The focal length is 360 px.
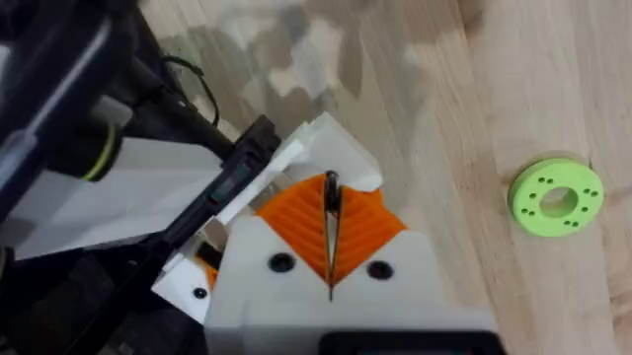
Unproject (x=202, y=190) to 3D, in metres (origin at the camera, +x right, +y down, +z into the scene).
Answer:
(-0.067, 0.011, 0.207)

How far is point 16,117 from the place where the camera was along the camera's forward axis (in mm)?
80

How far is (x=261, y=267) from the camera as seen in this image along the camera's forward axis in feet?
0.460

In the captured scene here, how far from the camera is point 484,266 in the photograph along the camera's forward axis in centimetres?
44.0

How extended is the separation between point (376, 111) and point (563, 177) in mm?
201

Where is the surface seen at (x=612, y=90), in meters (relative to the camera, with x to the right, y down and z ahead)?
(0.285, -0.080, 0.352)

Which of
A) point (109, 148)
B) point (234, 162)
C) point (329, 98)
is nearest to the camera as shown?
point (109, 148)

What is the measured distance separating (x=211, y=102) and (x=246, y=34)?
3.14 inches

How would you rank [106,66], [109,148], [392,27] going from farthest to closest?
[392,27]
[109,148]
[106,66]

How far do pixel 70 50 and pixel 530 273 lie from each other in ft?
1.636

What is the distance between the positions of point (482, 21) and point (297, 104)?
19.4 centimetres

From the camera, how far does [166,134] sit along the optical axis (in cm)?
20.5

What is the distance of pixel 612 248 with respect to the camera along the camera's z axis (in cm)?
41.7

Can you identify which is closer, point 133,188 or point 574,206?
point 133,188

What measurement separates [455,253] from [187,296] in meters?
0.316

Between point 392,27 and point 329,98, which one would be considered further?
point 329,98

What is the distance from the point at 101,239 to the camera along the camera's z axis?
16.9cm

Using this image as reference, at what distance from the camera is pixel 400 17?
1.123 feet

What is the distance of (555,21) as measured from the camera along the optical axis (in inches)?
13.11

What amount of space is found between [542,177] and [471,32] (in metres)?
0.168

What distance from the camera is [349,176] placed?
218 mm

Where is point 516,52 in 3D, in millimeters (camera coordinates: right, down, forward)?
(189, -115, 346)

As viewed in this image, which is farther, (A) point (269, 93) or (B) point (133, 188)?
(A) point (269, 93)
